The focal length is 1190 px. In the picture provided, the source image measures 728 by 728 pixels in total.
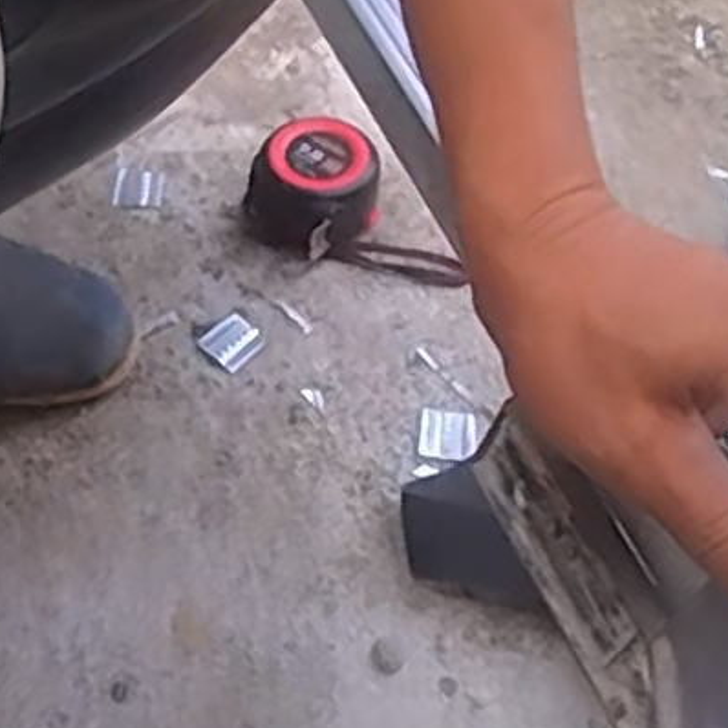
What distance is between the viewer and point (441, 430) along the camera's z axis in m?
0.613

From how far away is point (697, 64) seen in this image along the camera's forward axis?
0.800 m

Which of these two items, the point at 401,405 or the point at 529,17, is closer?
the point at 529,17

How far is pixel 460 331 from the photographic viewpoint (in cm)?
65.6

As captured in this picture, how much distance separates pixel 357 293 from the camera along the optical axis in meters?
0.671

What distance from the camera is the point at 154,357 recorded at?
0.632m

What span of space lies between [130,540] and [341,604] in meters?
0.105

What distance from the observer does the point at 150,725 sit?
510 millimetres

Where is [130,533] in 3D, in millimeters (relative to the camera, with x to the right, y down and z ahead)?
(-111, 81, 570)

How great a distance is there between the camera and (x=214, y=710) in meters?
0.517

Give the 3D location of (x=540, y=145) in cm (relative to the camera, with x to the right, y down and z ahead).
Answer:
(4.5, -5.5, 29.8)

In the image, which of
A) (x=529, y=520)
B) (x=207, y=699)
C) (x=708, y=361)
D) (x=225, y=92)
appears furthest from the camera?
(x=225, y=92)

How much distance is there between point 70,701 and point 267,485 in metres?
0.137

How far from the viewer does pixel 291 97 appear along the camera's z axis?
76.8 centimetres

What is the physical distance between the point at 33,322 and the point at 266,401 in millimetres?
125

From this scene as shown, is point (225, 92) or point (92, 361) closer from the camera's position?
point (92, 361)

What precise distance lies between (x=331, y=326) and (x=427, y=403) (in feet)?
0.238

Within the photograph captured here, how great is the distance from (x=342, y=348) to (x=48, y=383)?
0.514 ft

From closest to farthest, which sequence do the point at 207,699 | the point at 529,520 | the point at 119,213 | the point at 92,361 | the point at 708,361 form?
the point at 708,361 < the point at 529,520 < the point at 207,699 < the point at 92,361 < the point at 119,213

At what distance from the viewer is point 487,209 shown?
0.307m

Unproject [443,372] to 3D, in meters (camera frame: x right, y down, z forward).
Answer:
(0.043, 0.004, 0.638)

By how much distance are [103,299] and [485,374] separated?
0.673 feet

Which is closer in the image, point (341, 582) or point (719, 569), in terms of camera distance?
point (719, 569)
